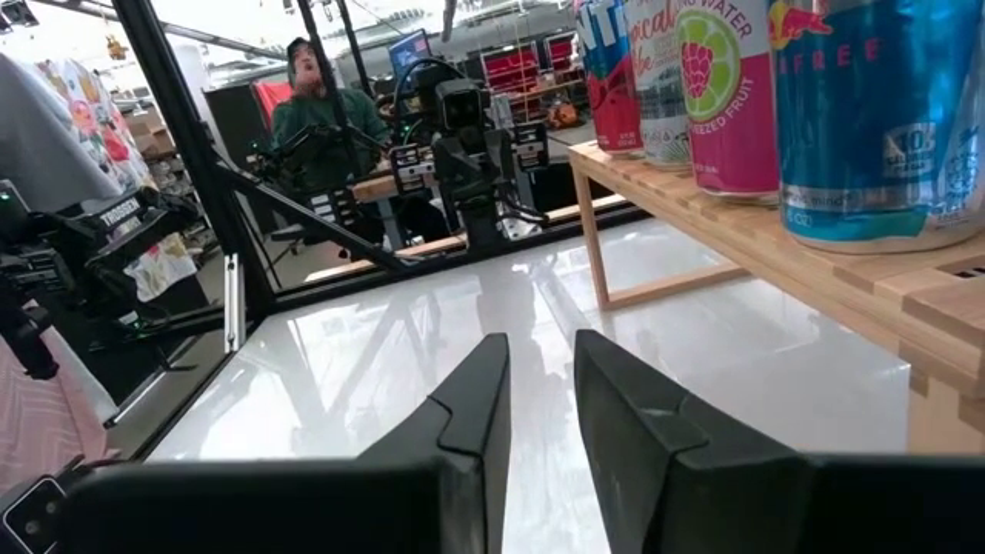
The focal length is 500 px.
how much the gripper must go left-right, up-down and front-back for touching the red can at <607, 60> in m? right by 0.066 / up by 0.073 / forward by 0.266
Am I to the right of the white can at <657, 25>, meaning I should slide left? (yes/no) no
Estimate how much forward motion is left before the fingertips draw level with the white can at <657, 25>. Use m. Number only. 0.197
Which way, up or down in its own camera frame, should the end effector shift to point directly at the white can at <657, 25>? up
